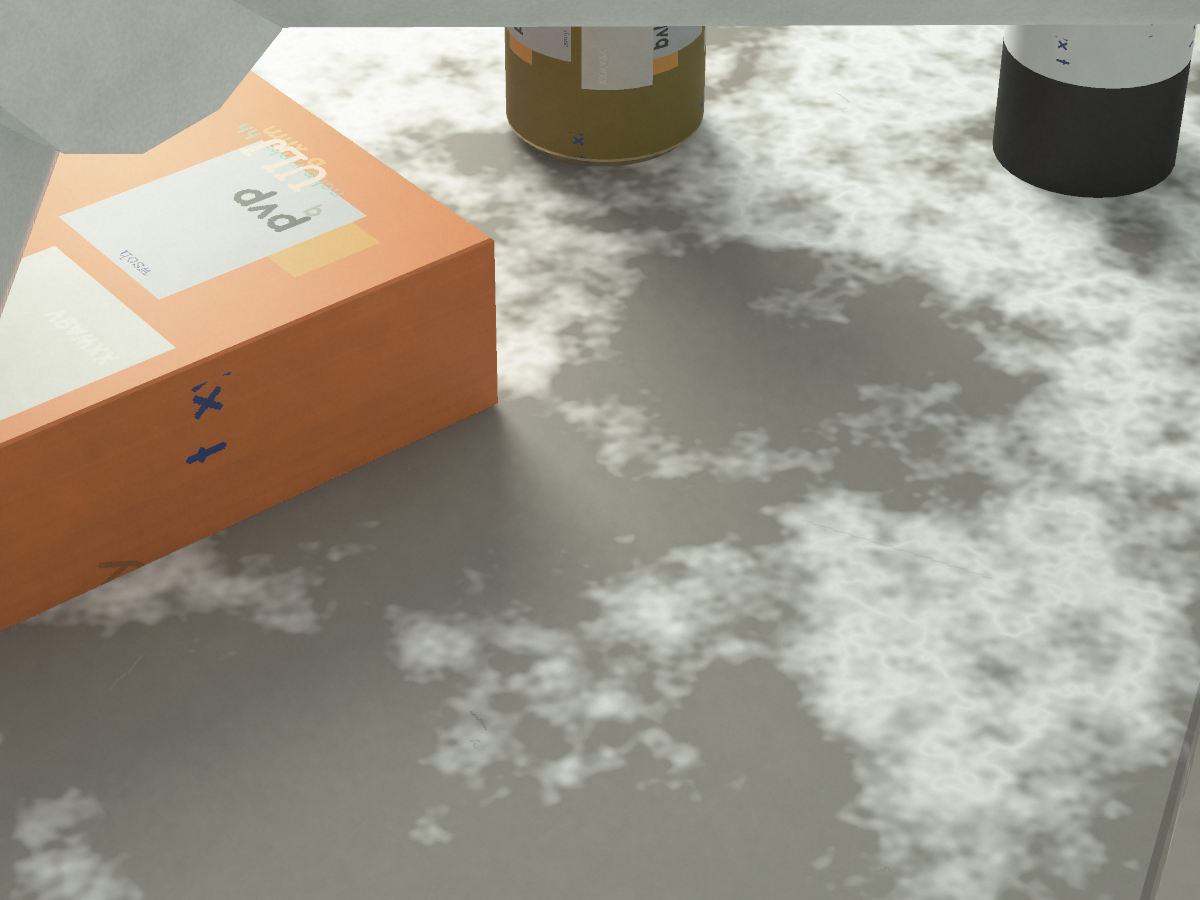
Of point <476, 609> and point <363, 132>, the more remote from the camera is point <363, 132>.
Point <205, 308> is at a depth of 71 cm.
The camera's distance to point <75, 838> comes out to 64 cm.
The depth of point <999, 411> is 78 cm.
From the viewpoint of this photo, point <57, 597> is 70 cm away.
Point <458, 669> lies at roughly 69 cm from the camera.
